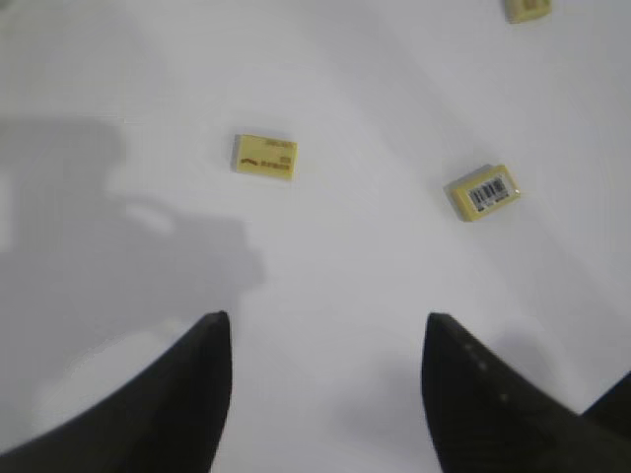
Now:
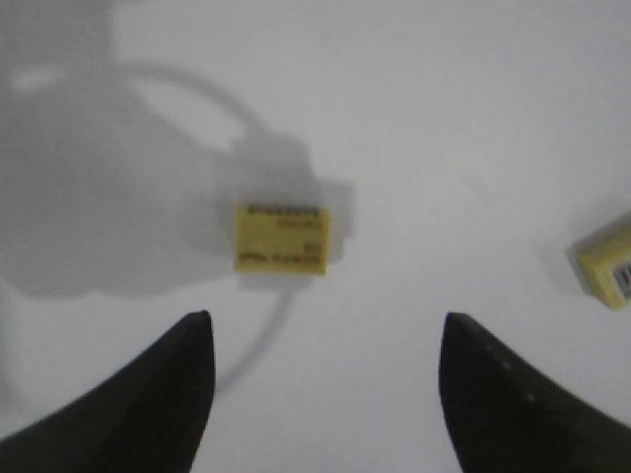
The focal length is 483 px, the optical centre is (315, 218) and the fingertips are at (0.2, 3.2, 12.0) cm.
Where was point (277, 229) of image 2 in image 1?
[265, 145]
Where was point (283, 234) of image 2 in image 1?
[268, 149]
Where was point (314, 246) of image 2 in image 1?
[286, 159]
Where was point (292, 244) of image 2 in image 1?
[273, 156]
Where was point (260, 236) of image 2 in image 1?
[254, 149]
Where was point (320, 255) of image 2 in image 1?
[290, 165]
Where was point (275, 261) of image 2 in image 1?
[262, 165]
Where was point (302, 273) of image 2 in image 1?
[278, 176]
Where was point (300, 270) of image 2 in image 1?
[277, 174]
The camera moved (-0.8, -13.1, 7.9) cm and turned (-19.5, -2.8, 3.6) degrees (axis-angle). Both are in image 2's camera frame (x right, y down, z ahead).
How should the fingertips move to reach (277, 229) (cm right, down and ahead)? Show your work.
In image 1: (265, 145)
Lens distortion: small
Without the rotation = (265, 145) rotated by (19.5, 2.8, -3.6) degrees = (274, -36)
Shift in y = -36 - 229 = -265 px
Pixels from centre = -36 - 218 = -254 px
Depth = (focal length * move down - pixels from centre * move ahead) / shift = (483 * (-13.1) - (-254) * 7.9) / (-265) = (-6327.3 - (-2006.6)) / (-265) = -4320.7 / (-265) = 16.3 cm
Right of the camera = (x - centre x) * depth / focal length = (277 - 315) * 16.3 / 483 = -1.3 cm
Down from the camera = (y - centre y) * depth / focal length = (229 - 218) * 16.3 / 483 = 0.4 cm
From the fingertips = (right, down, depth) - fingertips = (-1.3, 0.4, 16.3) - (0.2, 3.2, 12.0) = (-1.5, -2.8, 4.3) cm
Between the fingers? no
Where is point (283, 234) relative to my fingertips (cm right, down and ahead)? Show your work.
In image 1: (268, 149)
Lens distortion: small
Without the rotation = (268, 149) rotated by (19.5, 2.8, -3.6) degrees = (278, -31)
Shift in y = -31 - 234 = -265 px
Pixels from centre = -31 - 218 = -249 px
Depth = (focal length * move down - pixels from centre * move ahead) / shift = (483 * (-13.1) - (-249) * 7.9) / (-265) = (-6327.3 - (-1967.1)) / (-265) = -4360.2 / (-265) = 16.5 cm
Right of the camera = (x - centre x) * depth / focal length = (283 - 315) * 16.5 / 483 = -1.1 cm
Down from the camera = (y - centre y) * depth / focal length = (234 - 218) * 16.5 / 483 = 0.5 cm
From the fingertips = (right, down, depth) - fingertips = (-1.1, 0.5, 16.5) - (0.2, 3.2, 12.0) = (-1.3, -2.7, 4.5) cm
Between the fingers? no
